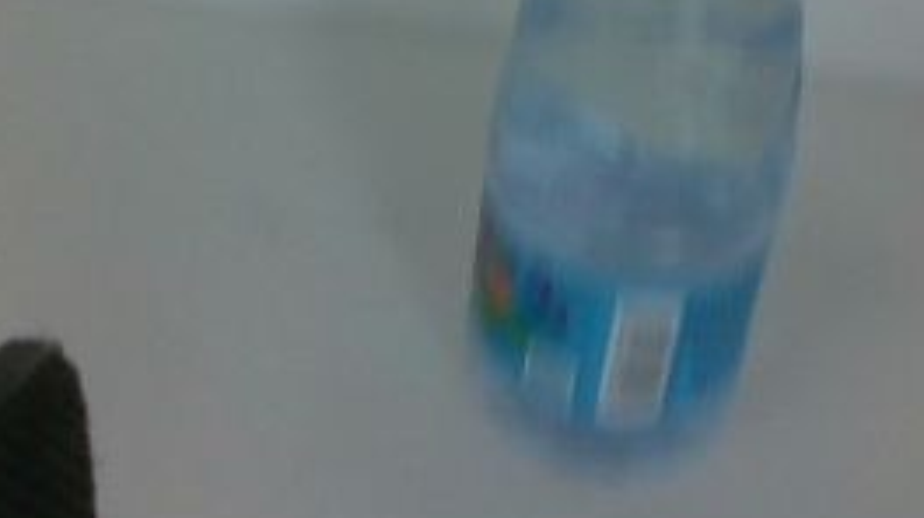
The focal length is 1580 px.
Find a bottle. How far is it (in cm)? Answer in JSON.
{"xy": [659, 159], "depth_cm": 31.6}
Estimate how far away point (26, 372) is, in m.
0.109
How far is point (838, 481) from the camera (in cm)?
36.5
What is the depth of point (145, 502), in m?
0.338
